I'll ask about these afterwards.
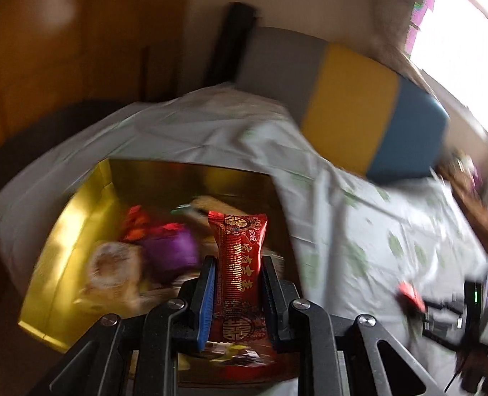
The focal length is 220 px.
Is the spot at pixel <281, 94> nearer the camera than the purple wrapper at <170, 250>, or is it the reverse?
the purple wrapper at <170, 250>
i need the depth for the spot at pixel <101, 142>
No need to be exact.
roughly 16 inches
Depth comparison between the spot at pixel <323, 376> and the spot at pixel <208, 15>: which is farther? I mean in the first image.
the spot at pixel <208, 15>
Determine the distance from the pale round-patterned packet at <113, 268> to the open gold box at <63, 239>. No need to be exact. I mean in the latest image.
roughly 3 inches
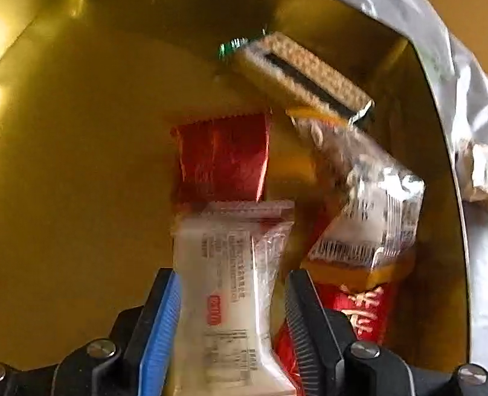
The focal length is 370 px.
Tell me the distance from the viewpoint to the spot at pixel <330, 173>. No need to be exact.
roughly 7 inches
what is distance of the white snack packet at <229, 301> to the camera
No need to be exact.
roughly 5 inches
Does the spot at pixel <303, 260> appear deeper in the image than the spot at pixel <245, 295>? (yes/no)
yes
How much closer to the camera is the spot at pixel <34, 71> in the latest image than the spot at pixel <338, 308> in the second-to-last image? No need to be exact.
2 inches
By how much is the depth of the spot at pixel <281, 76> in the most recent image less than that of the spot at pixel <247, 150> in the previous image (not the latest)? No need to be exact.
9 inches
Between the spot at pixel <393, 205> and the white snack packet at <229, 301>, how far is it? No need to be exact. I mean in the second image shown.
roughly 4 inches
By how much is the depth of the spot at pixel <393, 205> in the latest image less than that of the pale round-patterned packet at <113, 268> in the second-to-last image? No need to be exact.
1 inch
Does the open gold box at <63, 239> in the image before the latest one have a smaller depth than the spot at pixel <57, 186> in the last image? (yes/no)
no
